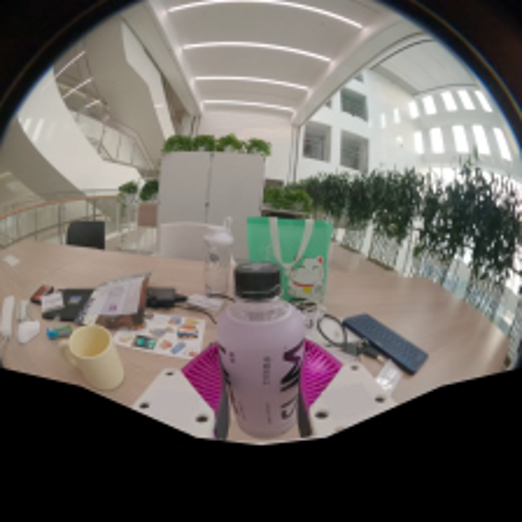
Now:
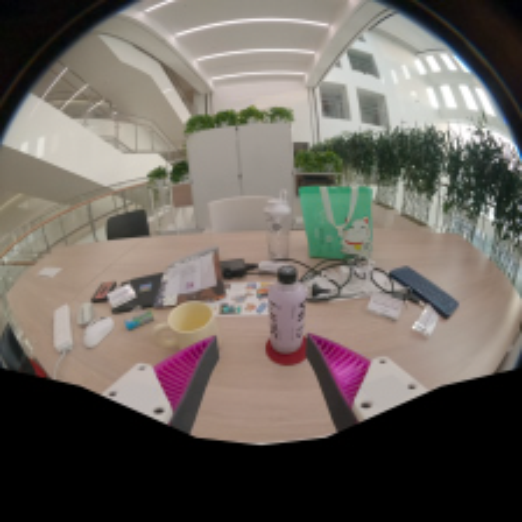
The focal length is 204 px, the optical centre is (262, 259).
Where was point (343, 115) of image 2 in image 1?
[323, 157]
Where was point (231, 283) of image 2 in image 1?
[155, 313]
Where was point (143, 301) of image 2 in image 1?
[66, 313]
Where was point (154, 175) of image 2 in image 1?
[125, 189]
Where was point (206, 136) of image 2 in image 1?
[181, 158]
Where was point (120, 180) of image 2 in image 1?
[94, 187]
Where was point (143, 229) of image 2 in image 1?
[100, 242]
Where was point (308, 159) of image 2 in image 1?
[278, 196]
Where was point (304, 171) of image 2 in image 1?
[271, 207]
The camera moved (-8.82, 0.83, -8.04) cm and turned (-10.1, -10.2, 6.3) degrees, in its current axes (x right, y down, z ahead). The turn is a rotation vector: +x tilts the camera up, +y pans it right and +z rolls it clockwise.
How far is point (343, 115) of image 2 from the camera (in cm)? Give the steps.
Match in image 1: (323, 157)
Lens distortion: too large to triangulate
Depth by eye ≈ 480.8 cm
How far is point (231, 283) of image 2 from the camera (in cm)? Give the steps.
Match in image 1: (155, 313)
Lens distortion: too large to triangulate
Depth by eye ≈ 61.8 cm
